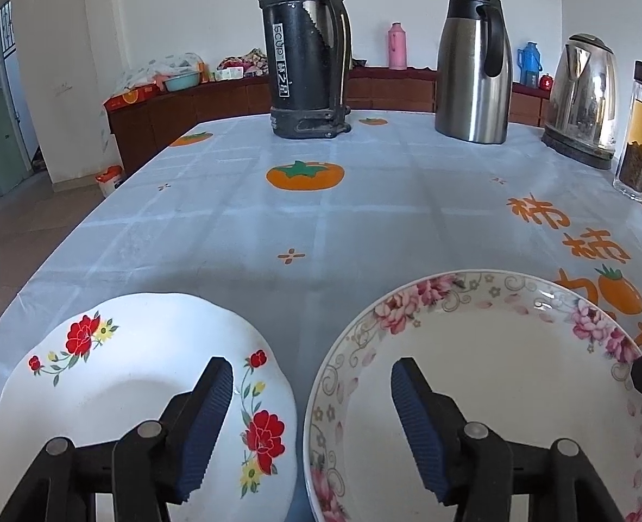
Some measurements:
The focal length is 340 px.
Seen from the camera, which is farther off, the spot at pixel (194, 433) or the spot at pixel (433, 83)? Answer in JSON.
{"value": "spot at pixel (433, 83)"}
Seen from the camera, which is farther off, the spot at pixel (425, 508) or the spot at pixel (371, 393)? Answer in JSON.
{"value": "spot at pixel (371, 393)"}
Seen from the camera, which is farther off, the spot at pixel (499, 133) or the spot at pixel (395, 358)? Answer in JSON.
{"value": "spot at pixel (499, 133)"}
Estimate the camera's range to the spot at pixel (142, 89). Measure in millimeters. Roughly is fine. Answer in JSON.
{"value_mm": 1960}
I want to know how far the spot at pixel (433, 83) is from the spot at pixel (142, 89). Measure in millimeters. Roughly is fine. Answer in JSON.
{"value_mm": 2019}
